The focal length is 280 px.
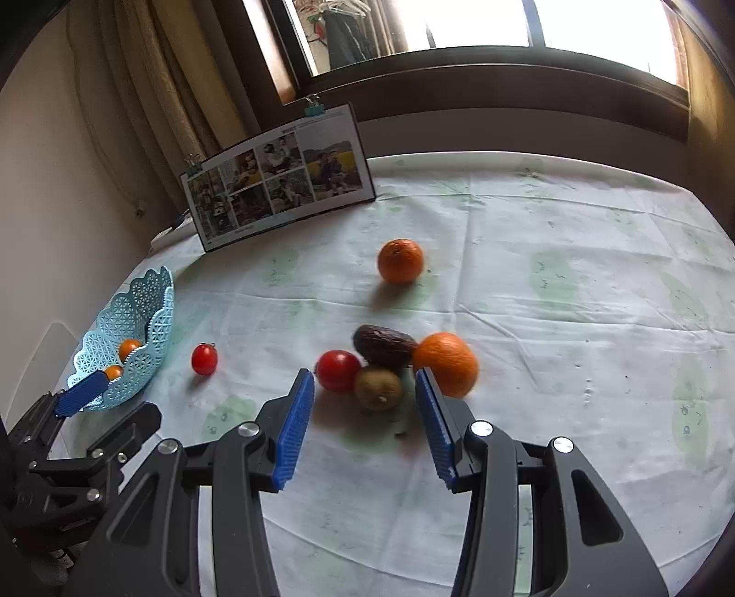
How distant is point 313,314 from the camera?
0.779ft

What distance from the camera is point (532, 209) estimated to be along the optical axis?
261 mm

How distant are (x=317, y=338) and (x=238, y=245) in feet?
0.84

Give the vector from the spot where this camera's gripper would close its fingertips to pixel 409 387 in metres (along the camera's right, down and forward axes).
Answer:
(0.026, 0.016, 0.039)

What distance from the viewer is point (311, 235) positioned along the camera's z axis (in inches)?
13.33

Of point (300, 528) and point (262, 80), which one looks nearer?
point (300, 528)

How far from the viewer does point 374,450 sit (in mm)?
145

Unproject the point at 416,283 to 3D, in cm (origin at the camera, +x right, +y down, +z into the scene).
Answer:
(4.3, -1.6, 23.2)

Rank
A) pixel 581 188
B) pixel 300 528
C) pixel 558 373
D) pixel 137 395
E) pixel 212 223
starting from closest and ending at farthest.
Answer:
pixel 300 528 → pixel 558 373 → pixel 137 395 → pixel 581 188 → pixel 212 223

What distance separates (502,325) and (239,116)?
89.1cm

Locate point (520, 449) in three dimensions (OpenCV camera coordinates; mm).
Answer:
(48, 45, 69)

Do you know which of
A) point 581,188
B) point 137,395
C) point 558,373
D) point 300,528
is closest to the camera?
point 300,528

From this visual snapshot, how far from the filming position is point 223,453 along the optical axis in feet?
0.20

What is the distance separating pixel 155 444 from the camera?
0.579 ft

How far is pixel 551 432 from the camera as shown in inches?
4.68

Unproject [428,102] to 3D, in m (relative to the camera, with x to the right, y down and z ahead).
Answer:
(0.153, -0.480, 0.542)

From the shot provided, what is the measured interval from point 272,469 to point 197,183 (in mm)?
446

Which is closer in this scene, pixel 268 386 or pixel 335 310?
pixel 268 386

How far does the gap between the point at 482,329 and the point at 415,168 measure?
11.88 inches

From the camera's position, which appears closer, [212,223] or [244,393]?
[244,393]

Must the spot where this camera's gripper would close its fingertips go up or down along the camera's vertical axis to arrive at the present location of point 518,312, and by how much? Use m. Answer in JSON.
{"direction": "up", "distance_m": 0.030}

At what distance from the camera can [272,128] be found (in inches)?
12.70

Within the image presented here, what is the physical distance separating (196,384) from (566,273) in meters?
0.34

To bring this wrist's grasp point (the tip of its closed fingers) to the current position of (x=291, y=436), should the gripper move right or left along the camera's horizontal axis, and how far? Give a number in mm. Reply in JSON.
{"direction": "left", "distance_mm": 24}

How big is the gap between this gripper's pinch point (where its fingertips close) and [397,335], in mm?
40

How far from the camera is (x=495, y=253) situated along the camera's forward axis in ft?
0.75

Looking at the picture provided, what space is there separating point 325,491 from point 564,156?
75.0 centimetres
